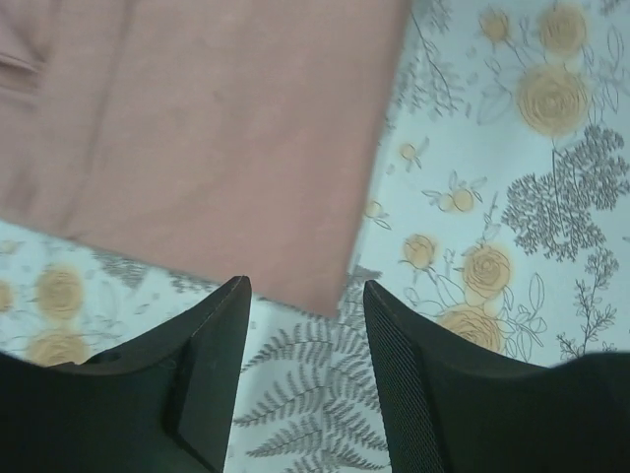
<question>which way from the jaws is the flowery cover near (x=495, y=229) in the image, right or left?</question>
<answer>right</answer>
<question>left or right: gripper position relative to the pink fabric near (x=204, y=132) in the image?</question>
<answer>right</answer>
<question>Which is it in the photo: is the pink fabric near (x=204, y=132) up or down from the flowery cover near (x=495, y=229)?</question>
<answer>up</answer>
